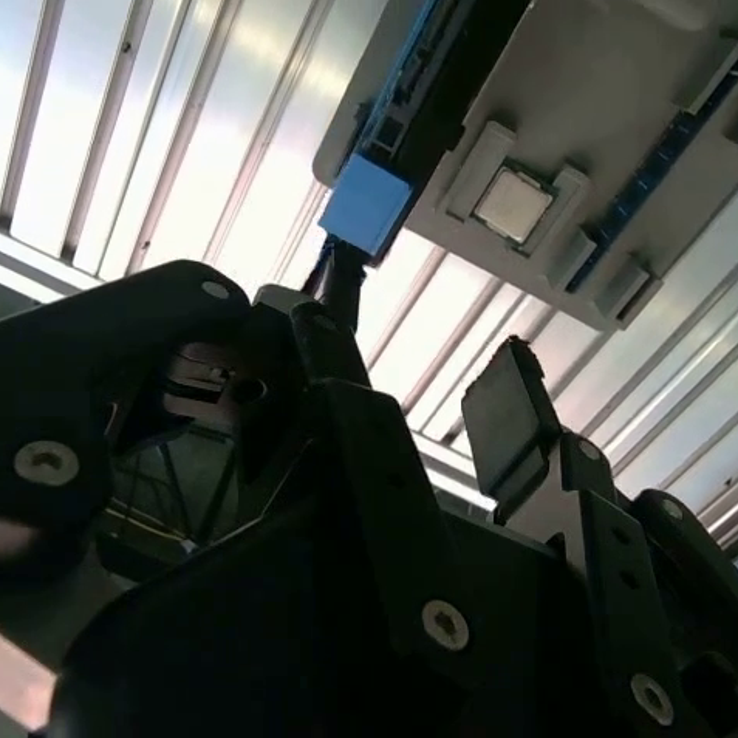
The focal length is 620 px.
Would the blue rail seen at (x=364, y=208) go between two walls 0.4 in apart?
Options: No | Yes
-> No
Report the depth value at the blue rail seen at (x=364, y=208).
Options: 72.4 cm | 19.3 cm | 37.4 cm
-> 19.3 cm
